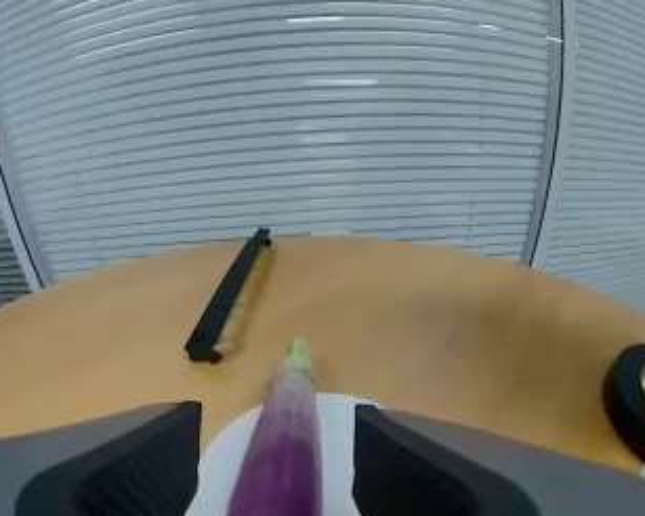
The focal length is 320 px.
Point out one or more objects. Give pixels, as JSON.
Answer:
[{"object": "purple eggplant", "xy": [284, 500]}]

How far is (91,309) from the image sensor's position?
13.19 inches

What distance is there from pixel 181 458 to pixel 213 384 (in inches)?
7.06

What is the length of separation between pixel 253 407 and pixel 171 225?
43.1cm

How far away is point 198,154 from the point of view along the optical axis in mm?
494

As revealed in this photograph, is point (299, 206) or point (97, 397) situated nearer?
point (97, 397)

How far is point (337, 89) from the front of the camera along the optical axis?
1.565 feet

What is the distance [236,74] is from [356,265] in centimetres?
35.0

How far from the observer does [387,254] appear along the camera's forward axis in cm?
46.1

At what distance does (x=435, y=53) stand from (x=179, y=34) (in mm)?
415

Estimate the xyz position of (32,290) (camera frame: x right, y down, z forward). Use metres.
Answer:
(-0.637, 0.076, 0.530)

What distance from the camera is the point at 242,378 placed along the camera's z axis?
9.84 inches

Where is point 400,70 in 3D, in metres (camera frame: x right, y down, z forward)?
(0.133, -0.305, 0.474)

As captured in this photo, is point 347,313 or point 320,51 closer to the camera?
point 347,313

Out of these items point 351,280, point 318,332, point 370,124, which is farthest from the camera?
point 370,124

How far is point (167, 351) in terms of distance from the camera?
0.28 meters

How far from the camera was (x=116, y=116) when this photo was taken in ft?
1.45

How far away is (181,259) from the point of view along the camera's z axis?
46.9cm
